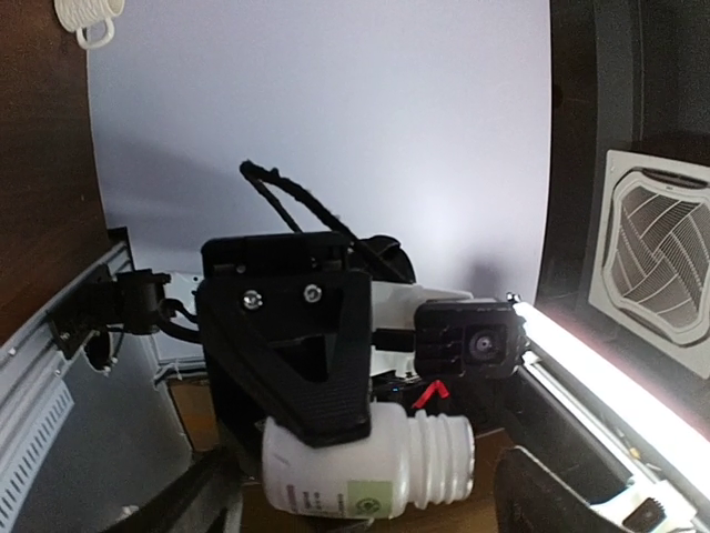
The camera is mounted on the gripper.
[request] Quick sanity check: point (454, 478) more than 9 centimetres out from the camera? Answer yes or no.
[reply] no
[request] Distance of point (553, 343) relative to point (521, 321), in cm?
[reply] That's roughly 52.5 centimetres.
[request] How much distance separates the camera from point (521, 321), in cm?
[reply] Roughly 16.3 centimetres from the viewpoint.
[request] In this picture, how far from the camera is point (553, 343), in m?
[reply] Approximately 0.606 metres.
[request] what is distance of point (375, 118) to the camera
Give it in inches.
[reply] It's 26.0 inches away.
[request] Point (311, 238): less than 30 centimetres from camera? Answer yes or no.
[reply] yes
